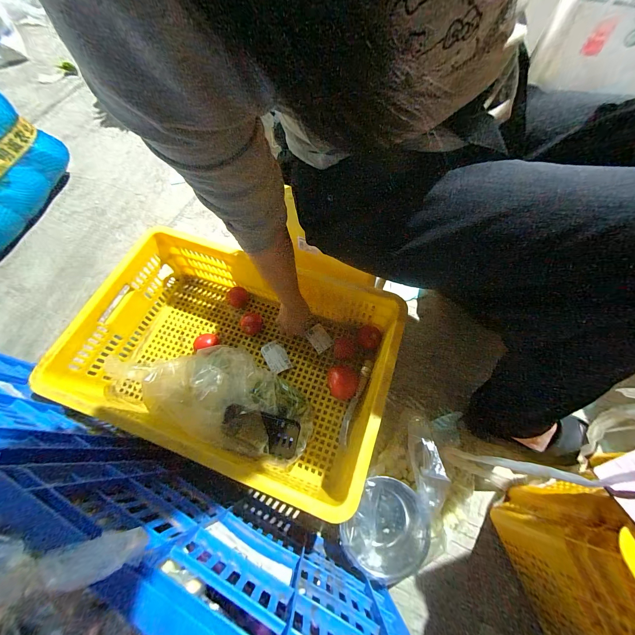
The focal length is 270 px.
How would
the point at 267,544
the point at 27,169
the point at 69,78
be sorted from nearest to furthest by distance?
the point at 267,544 < the point at 27,169 < the point at 69,78

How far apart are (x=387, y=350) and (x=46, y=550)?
479 mm

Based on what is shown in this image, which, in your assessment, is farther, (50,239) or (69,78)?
(69,78)

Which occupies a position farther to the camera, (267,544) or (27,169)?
(27,169)

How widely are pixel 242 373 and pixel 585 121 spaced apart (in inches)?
27.03

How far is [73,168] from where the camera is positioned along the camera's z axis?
0.948m

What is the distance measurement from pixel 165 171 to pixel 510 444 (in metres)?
1.257

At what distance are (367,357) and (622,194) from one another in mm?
484

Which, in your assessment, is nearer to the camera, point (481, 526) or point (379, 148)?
point (379, 148)

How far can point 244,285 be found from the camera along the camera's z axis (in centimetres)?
72.9

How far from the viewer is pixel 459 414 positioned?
617 millimetres

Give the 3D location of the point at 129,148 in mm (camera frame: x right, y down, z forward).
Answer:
(-696, -623, 1012)

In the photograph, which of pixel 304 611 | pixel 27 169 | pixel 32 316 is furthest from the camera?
pixel 27 169

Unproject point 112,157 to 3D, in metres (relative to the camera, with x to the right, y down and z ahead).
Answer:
(-0.751, -0.586, 1.005)

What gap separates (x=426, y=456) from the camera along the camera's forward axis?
43.8cm

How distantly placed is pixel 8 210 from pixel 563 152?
129.7cm

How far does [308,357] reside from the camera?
0.688 metres

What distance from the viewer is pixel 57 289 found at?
0.781 metres

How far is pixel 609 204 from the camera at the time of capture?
27.6 centimetres

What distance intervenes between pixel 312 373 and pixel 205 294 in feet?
1.233

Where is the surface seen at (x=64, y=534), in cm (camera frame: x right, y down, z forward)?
(-21.1, 18.1, 22.9)

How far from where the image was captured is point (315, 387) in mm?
657

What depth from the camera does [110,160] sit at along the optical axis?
0.997 metres
